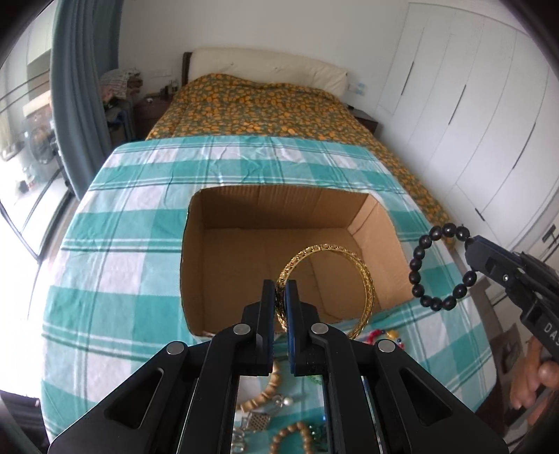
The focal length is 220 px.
<question>What depth does the camera see the spot at pixel [438, 352] at?
[A] 25.9 centimetres
[B] 36.8 centimetres</question>
<answer>[A]</answer>
<question>Determine whether the spot at pixel [127, 136] is positioned farther from the camera than the cardboard box at [280, 251].
[A] No
[B] Yes</question>
<answer>[B]</answer>
<question>From the camera's point of view, is the spot at pixel [214, 310] or the spot at pixel [319, 56] farther away?
[A] the spot at pixel [214, 310]
[B] the spot at pixel [319, 56]</question>
<answer>[B]</answer>
<question>Report the depth value at the spot at pixel [339, 234].
[A] 10.6 centimetres
[B] 40.0 centimetres
[C] 20.6 centimetres</question>
<answer>[B]</answer>
<question>Not the pixel distance, the real one: how far is the spot at pixel [319, 56] from the cardboard box at [280, 251]?
[A] 126.9 centimetres
[B] 244.4 centimetres
[C] 65.9 centimetres
[D] 470.6 centimetres</question>
<answer>[B]</answer>
